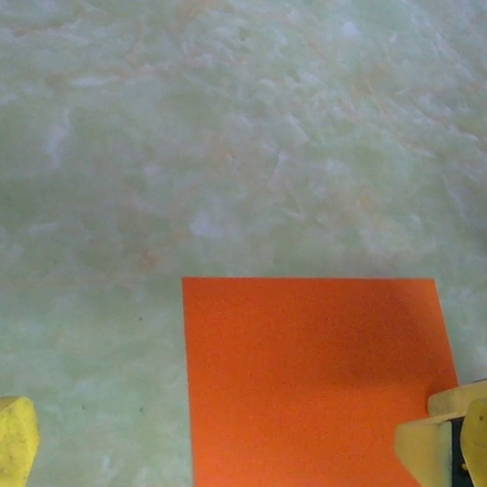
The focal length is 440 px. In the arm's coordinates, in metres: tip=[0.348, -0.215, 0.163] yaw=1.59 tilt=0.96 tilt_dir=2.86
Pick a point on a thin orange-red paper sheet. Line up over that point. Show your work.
Thin orange-red paper sheet: pixel (308, 368)
Spot straight below the gripper: (136, 415)
Gap right in the picture ~ 0.102 m
Gap up in the picture ~ 0.030 m
Picture right, in the arm's axes = (cos(yaw), sin(yaw)) = (cos(1.59), sin(1.59)) = (-0.019, 1.000)
Picture up, in the arm's axes = (-sin(yaw), cos(yaw)) = (-1.000, -0.019)
Move = gap right * picture right + gap up * picture up = 0.102 * (-0.019, 1.000) + 0.030 * (-1.000, -0.019) = (-0.032, 0.101) m
Goal = tip + move = (0.348, -0.215) + (-0.032, 0.101) = (0.316, -0.114) m
Length of the move = sqrt((-0.032)**2 + 0.101**2) = 0.106 m
Lined up before the move (within 0.02 m)? 0.106 >= 0.02, so no
